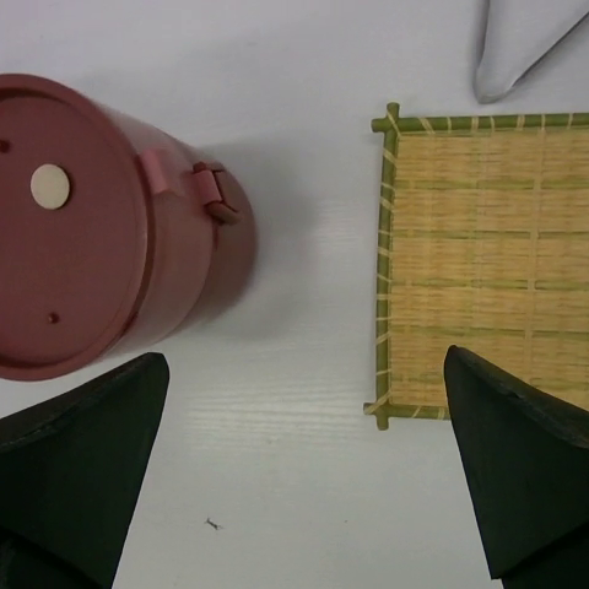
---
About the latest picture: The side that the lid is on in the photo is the left.
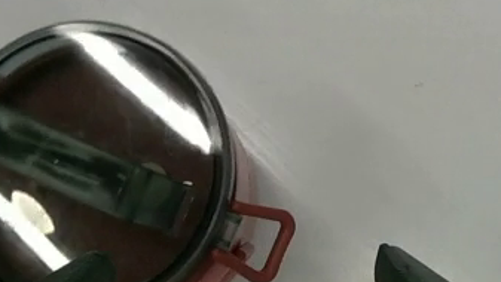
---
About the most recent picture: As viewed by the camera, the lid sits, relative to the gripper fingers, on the left.
